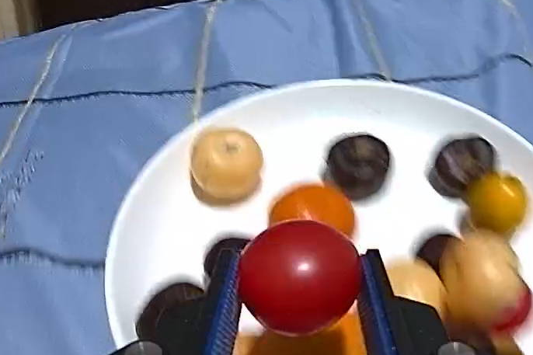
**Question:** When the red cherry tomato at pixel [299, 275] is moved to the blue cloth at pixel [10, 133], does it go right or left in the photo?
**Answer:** left

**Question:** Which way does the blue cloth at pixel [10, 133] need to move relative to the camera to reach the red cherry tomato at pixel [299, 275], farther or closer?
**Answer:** closer

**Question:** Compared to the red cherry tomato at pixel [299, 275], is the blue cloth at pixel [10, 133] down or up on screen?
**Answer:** up

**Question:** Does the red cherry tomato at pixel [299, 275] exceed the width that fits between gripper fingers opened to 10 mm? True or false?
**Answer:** true

